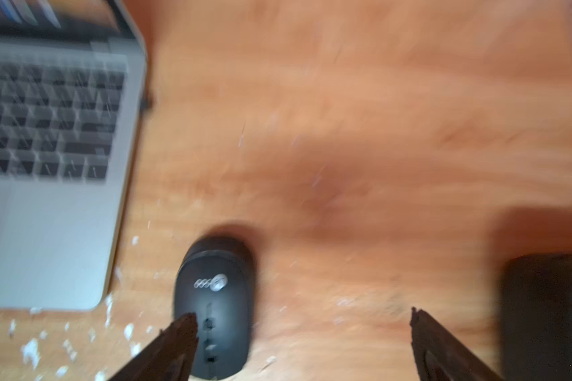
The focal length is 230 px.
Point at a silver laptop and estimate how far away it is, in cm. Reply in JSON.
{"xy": [68, 52], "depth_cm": 22.0}
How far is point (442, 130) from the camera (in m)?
0.237
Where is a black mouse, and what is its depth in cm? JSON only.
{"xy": [216, 275], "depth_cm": 16.2}
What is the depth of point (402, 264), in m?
0.207
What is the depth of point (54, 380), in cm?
17.1
